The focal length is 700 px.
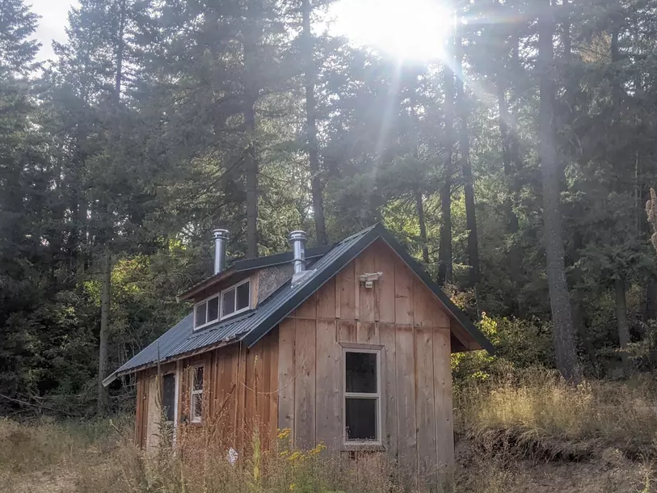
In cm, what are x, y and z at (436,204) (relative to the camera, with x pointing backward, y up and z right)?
(-2743, 164, 422)

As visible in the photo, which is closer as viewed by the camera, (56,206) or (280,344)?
(280,344)

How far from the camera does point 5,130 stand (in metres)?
28.3

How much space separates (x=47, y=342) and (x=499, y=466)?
21.8m

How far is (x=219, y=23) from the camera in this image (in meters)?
21.9

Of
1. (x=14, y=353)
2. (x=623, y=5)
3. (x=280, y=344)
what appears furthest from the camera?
(x=14, y=353)

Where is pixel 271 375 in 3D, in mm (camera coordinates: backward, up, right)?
(-10631, -1967, -874)

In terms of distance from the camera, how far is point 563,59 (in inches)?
707

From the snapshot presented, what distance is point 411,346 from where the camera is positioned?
11562 mm

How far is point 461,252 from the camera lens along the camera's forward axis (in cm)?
2741

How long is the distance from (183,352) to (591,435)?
7562 mm

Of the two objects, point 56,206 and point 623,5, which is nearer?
point 623,5

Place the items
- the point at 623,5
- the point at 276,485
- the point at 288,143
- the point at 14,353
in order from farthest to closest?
1. the point at 14,353
2. the point at 288,143
3. the point at 623,5
4. the point at 276,485

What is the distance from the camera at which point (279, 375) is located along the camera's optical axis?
34.4ft

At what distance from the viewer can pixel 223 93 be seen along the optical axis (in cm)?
2213

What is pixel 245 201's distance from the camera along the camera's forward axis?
23.4 metres

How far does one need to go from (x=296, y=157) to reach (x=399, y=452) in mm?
14005

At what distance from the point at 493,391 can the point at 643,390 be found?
304cm

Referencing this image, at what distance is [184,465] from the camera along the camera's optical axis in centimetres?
681

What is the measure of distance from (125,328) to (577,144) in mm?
17712

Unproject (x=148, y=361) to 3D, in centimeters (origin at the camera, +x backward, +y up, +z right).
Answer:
(-1560, -257, -402)

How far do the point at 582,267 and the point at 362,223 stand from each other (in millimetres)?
6317

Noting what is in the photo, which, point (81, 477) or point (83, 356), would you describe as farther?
point (83, 356)
